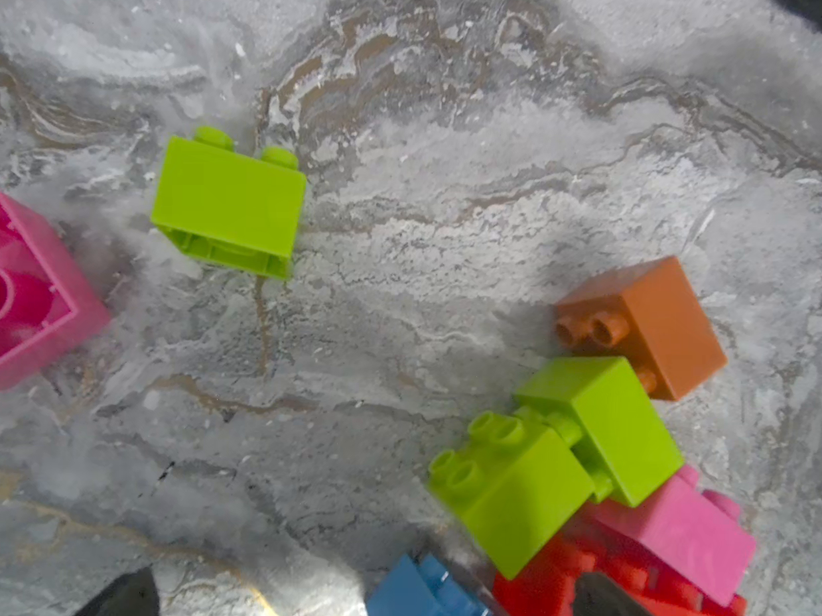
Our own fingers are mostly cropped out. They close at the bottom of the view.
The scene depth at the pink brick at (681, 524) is 12 cm.
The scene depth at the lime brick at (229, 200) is 10 cm.
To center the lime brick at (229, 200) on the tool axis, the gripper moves 3 cm to the left and 7 cm up.
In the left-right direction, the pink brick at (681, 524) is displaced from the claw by 8 cm to the right.
